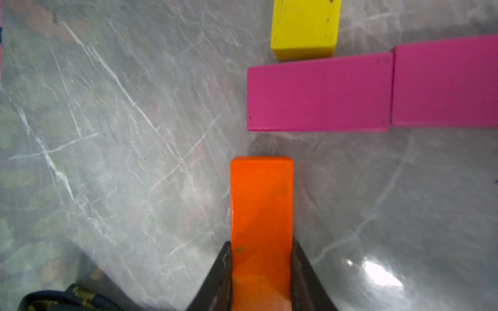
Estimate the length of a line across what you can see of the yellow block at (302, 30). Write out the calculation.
True size ≈ 2.6 cm
Opposite edges: (271, 30), (338, 30)
Apparent size = 338 - 271 = 67 px
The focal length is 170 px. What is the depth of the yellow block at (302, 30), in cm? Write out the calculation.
Distance = focal length · true size / apparent size = 170 · 2.6 / 67 = 6.6 cm
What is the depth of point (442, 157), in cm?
7.2
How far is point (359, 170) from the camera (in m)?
0.080
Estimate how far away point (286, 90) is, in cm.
7.2
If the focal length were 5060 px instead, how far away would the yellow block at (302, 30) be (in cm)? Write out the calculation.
Distance = focal length · true size / apparent size = 5060 · 2.6 / 67 = 196.4 cm
